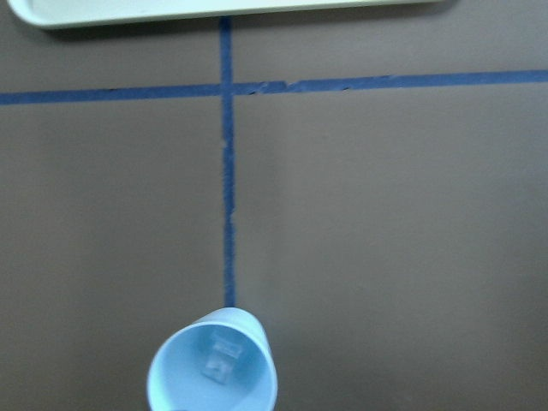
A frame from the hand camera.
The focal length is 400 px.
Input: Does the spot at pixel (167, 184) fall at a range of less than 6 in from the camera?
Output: Nope
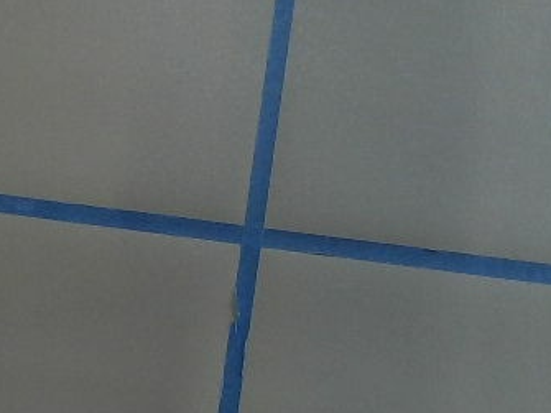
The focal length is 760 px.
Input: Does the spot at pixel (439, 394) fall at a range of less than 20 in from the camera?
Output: Yep
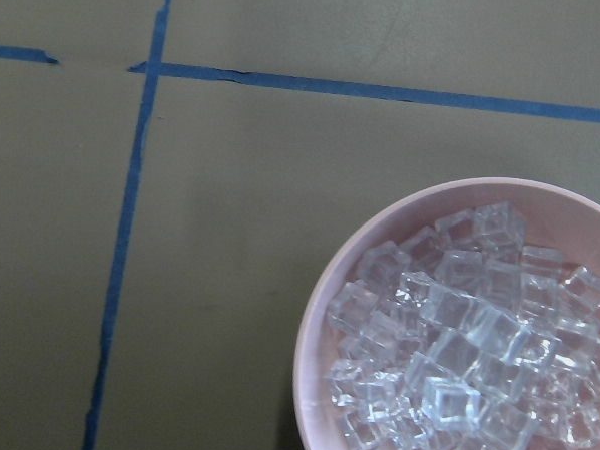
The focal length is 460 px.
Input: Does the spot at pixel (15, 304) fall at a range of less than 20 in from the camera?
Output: Yep
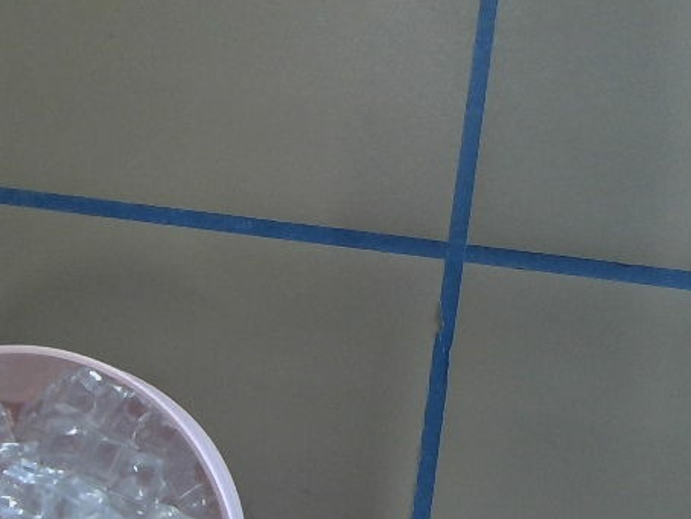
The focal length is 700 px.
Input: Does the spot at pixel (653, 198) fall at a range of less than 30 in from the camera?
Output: Yep
